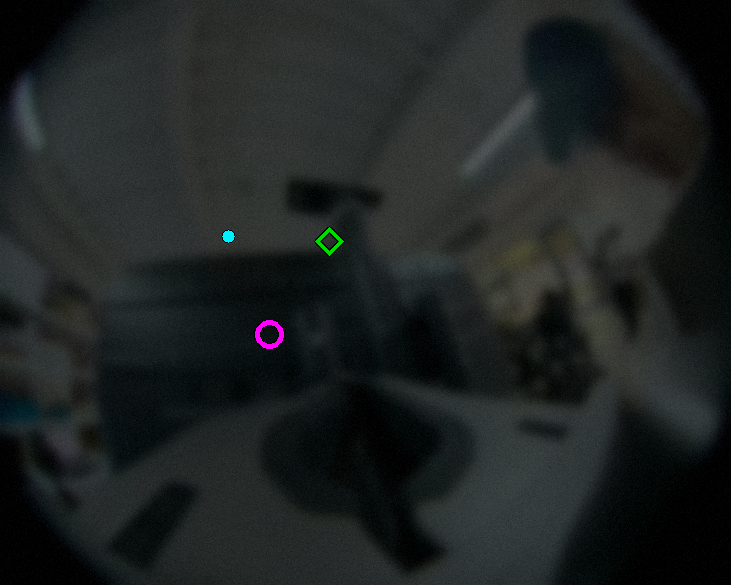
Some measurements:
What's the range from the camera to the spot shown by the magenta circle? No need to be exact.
Depth: 1 ft.

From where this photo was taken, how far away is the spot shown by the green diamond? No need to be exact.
Roughly 8 ft.

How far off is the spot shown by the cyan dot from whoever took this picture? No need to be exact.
I'd say 5 ft.

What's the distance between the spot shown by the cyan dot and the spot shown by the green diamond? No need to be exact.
It comes to 4 ft.

